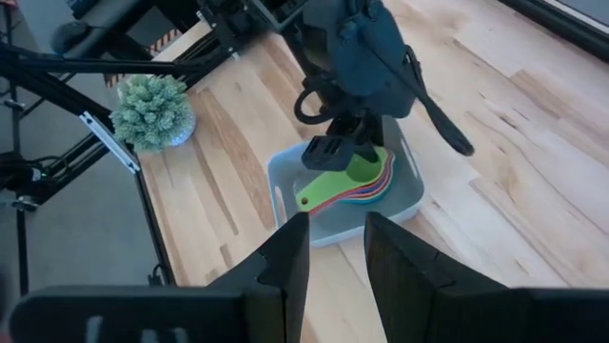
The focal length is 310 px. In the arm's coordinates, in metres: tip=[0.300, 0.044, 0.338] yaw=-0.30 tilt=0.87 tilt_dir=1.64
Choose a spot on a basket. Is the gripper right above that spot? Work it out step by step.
Basket: pixel (286, 186)
Going straight down, the gripper lands at: (422, 293)
Offset right in the image: about -0.170 m
Offset up in the image: about 0.154 m
Image right, in the arm's axes = (cos(yaw), sin(yaw)) = (cos(-0.30), sin(-0.30)) = (0.955, -0.296)
Image up, in the arm's axes = (-sin(yaw), cos(yaw)) = (0.296, 0.955)
Move = offset right * image right + offset up * image up = -0.170 * (0.955, -0.296) + 0.154 * (0.296, 0.955) = (-0.117, 0.197) m
Goal = tip + move = (0.300, 0.044) + (-0.117, 0.197) = (0.183, 0.241) m
Distance to move = sqrt((-0.117)^2 + 0.197^2) = 0.229 m
Lined up (within 0.02 m)? 0.229 >= 0.02, so no
